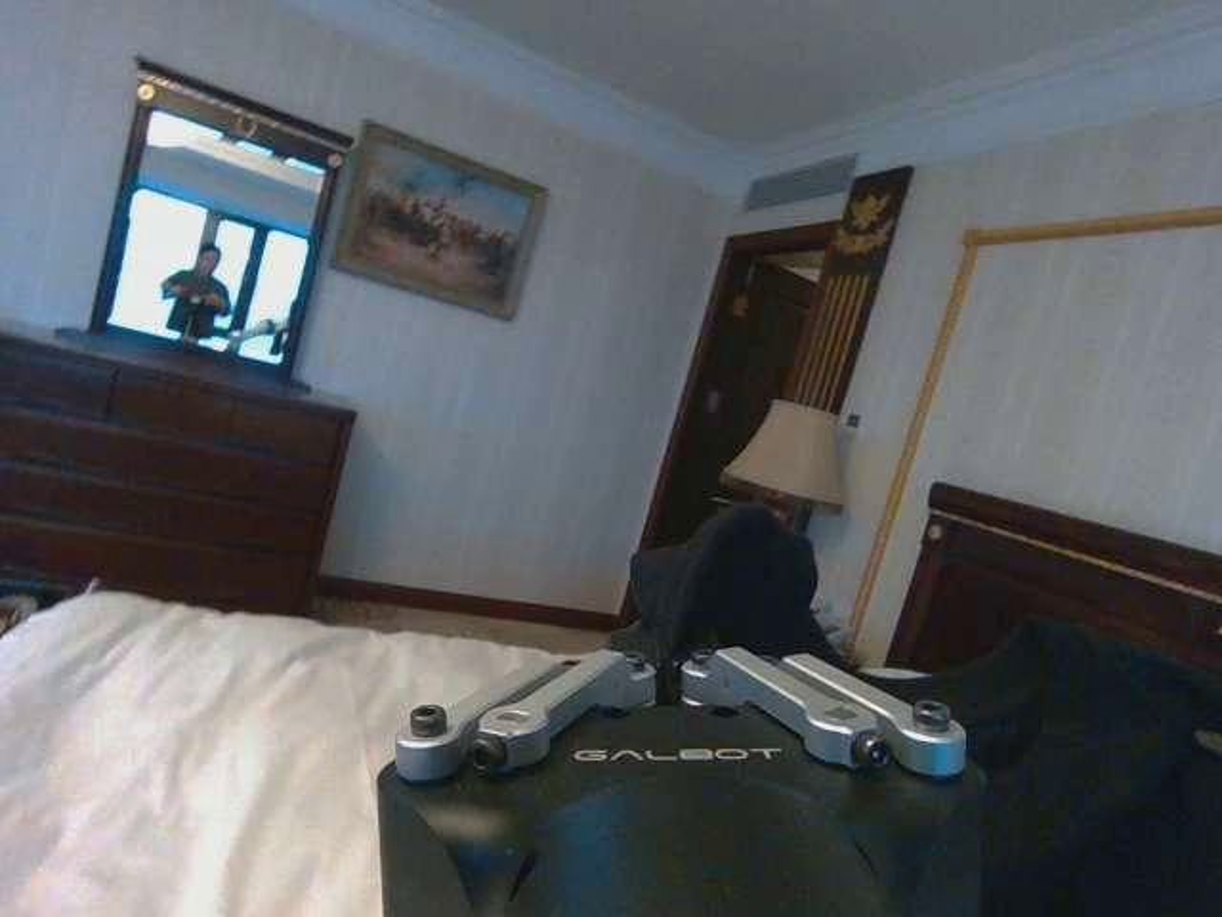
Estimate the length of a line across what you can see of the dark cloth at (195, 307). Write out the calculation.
Real size ≈ 24.5 cm
Edges: (195, 272), (195, 337)
Apparent size = 337 - 272 = 65 px
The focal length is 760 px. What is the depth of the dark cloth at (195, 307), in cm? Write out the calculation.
Distance = focal length × real size / apparent size = 760 × 24.5 / 65 = 286.5 cm
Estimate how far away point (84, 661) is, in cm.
104.0
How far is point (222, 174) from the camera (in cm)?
281.0
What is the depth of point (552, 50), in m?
3.10
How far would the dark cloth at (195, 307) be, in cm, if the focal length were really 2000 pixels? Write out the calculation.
Distance = focal length × real size / apparent size = 2000 × 24.5 / 65 = 753.8 cm
